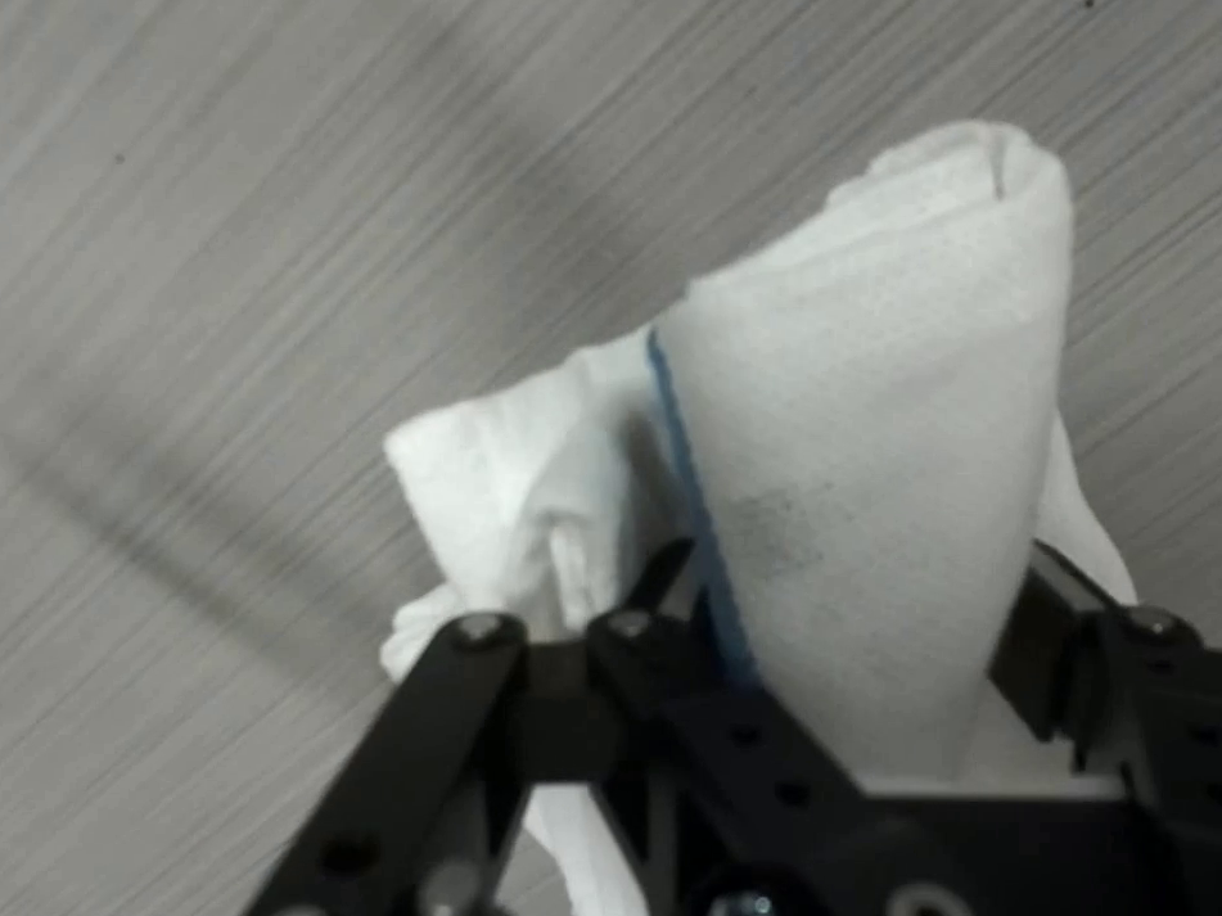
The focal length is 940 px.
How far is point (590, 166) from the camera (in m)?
0.144
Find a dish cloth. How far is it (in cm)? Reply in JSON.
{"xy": [815, 425], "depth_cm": 12.9}
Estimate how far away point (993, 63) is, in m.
0.138
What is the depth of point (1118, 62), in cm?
13.8
